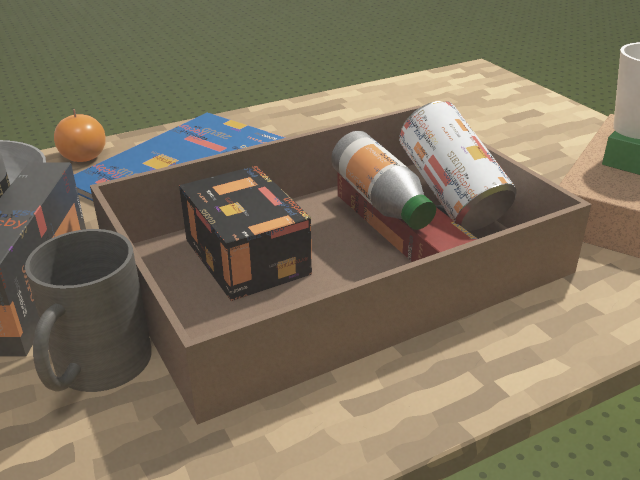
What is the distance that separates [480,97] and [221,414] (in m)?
0.683

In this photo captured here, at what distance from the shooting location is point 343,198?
775 mm

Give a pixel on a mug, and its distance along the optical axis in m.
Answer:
(87, 314), 0.504 m

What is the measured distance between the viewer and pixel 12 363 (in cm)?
57.1

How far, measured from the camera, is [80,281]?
57.2 centimetres

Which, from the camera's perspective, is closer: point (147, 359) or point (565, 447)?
point (147, 359)

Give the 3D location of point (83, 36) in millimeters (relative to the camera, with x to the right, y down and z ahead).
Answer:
(-1285, -1106, 3831)

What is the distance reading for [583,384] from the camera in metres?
0.546

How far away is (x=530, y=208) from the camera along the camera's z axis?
0.690 metres

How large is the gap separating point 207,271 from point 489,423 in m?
0.297

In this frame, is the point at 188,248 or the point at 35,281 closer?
the point at 35,281

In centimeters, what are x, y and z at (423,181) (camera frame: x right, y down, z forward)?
(11.9, -6.8, 81.4)

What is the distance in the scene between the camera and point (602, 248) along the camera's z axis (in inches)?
27.61

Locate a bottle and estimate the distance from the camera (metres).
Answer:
[382, 179], 0.654 metres

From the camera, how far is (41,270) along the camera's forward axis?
1.760 feet

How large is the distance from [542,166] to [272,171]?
1.092 ft

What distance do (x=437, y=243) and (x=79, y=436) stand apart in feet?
1.115

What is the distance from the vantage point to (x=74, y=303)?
496mm

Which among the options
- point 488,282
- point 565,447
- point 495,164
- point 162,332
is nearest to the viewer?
point 162,332
